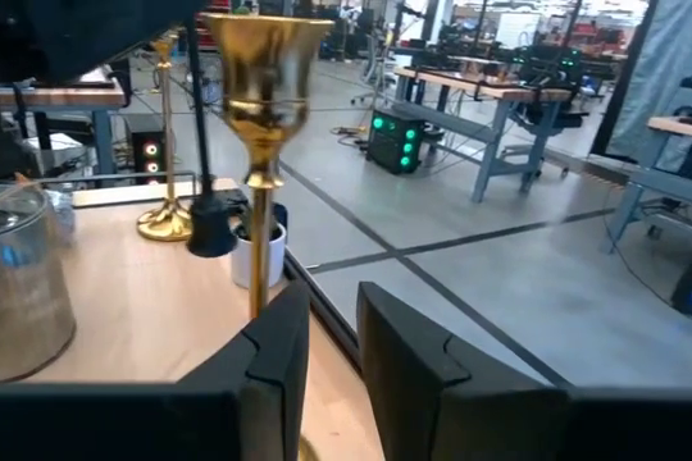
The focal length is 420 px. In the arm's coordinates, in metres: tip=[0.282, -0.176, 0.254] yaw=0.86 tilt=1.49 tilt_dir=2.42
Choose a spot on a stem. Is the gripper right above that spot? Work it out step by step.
Stem: at (262, 243)
Spot straight below the gripper: below the picture
Error right in the picture ≈ -0.022 m
Error up in the picture ≈ 0.025 m
Picture right, in the arm's axes = (cos(yaw), sin(yaw)) = (cos(0.86), sin(0.86)) = (0.652, 0.758)
Picture up, in the arm's axes = (-sin(yaw), cos(yaw)) = (-0.758, 0.652)
Move = error right × picture right + error up × picture up = -0.022 × (0.652, 0.758) + 0.025 × (-0.758, 0.652) = (-0.033, 0.000) m
Goal = tip + move = (0.282, -0.176) + (-0.033, 0.000) = (0.249, -0.176) m
Distance to move = √((-0.033)² + 0.000²) = 0.033 m
Lined up (within 0.02 m)? 0.033 ≥ 0.02, so no
